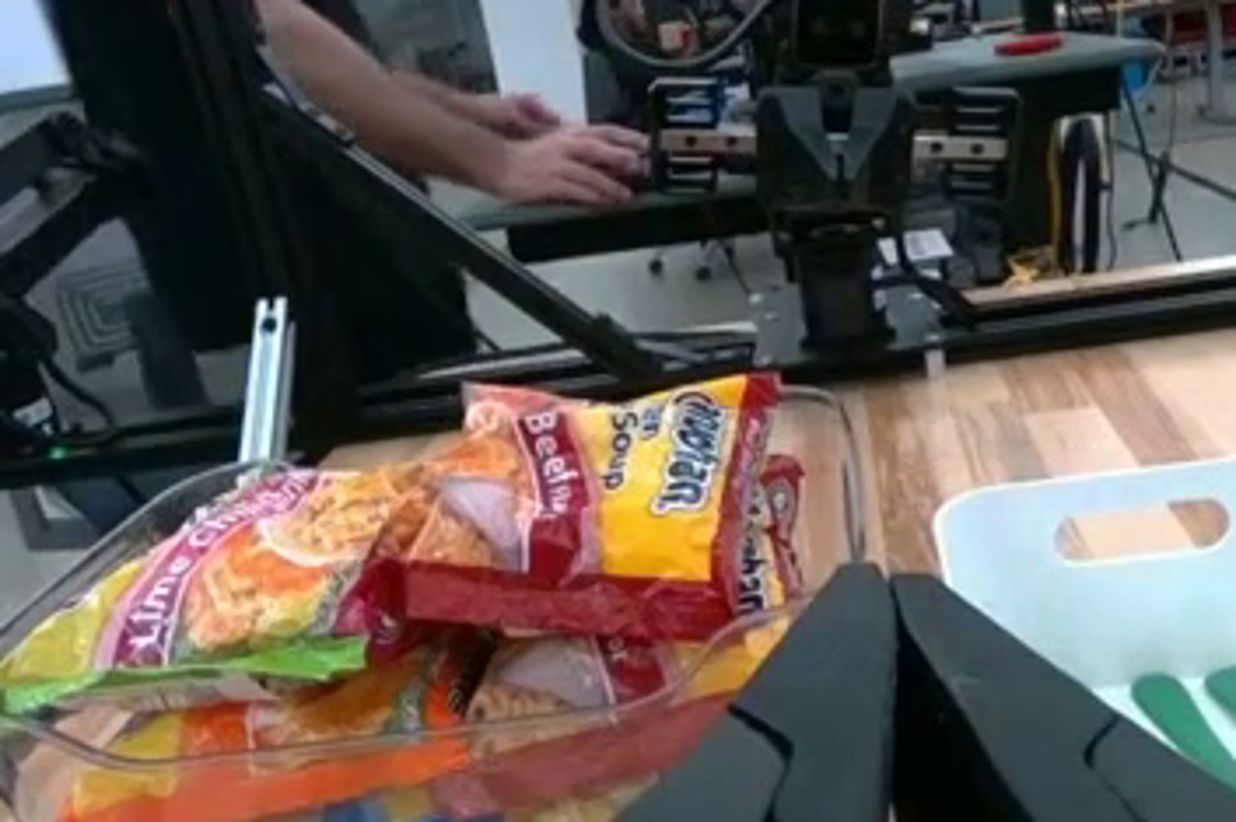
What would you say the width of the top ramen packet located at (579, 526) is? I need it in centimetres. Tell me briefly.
Close to 9 cm.
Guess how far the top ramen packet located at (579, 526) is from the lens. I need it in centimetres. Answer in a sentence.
I'd say 32 cm.
